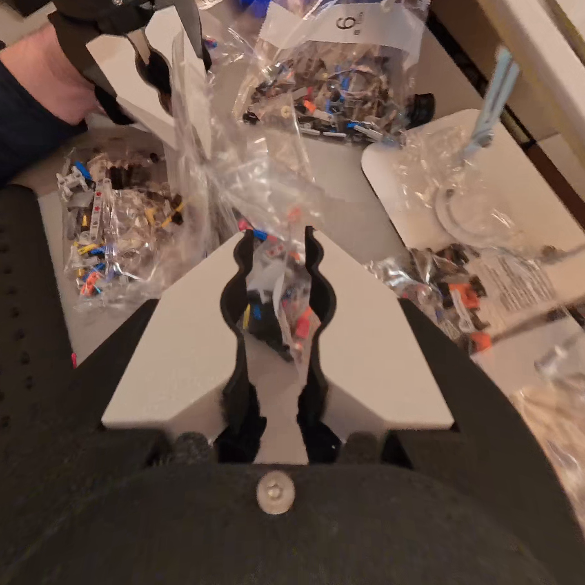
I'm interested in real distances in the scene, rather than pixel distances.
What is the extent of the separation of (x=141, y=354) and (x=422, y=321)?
71 mm

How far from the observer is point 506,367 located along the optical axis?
0.968 ft

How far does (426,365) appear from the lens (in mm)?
77

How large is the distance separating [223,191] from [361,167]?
20.2 centimetres

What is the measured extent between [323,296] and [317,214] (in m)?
0.24

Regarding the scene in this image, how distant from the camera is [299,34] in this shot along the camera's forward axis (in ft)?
1.12

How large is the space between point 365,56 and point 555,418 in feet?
1.23

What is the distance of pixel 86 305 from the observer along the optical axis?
11.92 inches

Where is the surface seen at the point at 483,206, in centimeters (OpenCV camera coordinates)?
(18.9, -8.8, 32.9)

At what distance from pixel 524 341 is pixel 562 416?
2.40 inches

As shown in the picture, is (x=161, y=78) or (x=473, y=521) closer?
(x=473, y=521)

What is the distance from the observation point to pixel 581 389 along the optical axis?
282 mm

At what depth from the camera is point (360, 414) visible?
69mm

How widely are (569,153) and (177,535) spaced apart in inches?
19.03

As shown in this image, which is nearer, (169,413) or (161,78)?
(169,413)

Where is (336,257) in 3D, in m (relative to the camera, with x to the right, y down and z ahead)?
(0.015, -0.013, 0.112)

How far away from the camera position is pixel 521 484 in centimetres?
5.9

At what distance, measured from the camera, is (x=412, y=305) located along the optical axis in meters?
0.09

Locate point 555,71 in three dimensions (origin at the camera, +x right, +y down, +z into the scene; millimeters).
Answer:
(134, -114, 164)

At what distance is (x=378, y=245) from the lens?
330 millimetres
